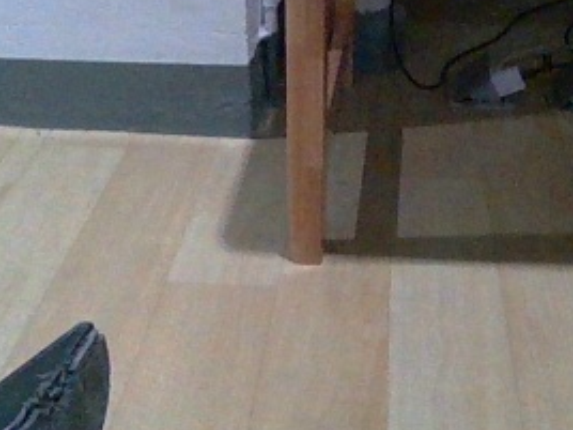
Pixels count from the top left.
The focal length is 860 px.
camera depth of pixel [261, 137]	1.218 m
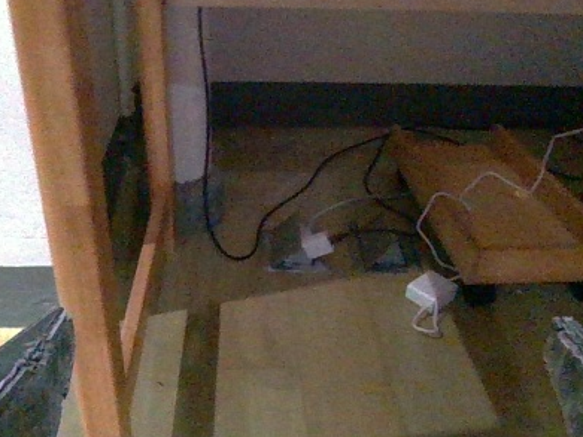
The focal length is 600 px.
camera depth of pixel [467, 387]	0.787 m
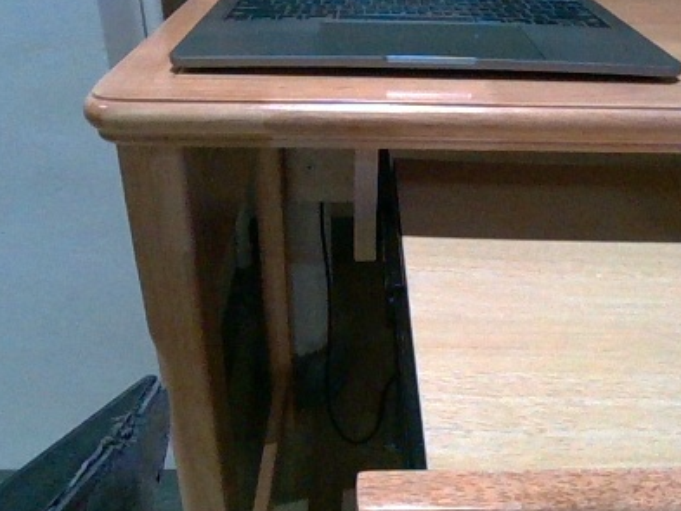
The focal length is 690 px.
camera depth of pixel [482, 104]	0.358 m
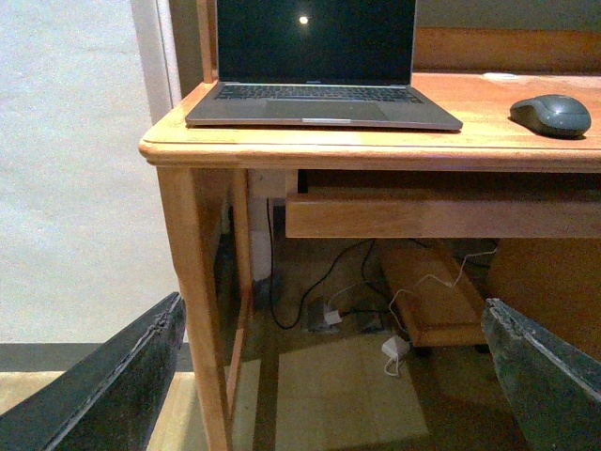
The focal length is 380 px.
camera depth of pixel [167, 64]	0.620 m
